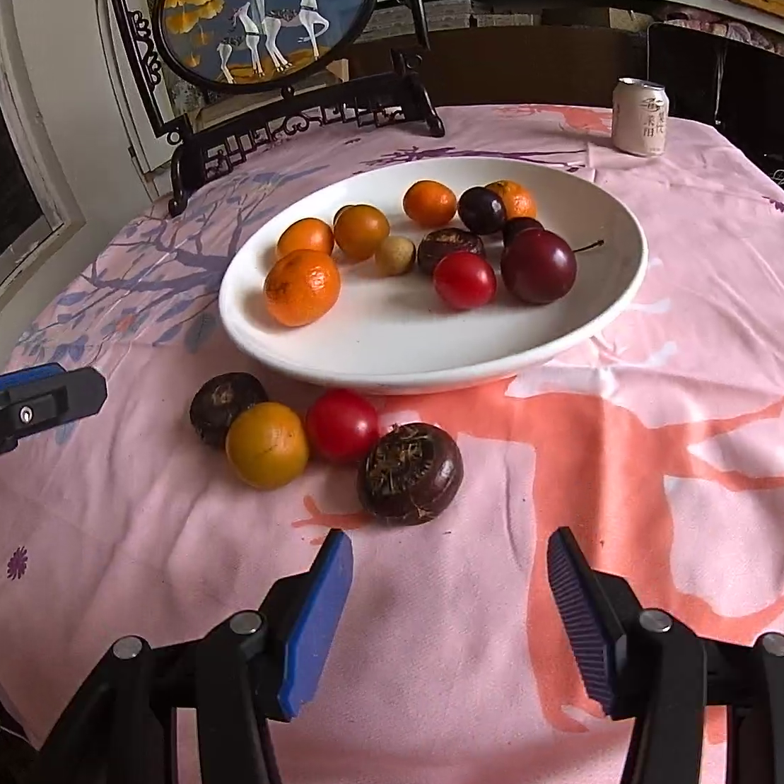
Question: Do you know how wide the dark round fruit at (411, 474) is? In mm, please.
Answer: 37 mm or so.

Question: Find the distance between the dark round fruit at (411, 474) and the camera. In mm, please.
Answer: I'd estimate 151 mm.

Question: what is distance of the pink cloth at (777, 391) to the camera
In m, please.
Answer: About 0.175 m.

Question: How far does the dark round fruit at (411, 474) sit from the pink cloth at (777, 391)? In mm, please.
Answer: 184 mm

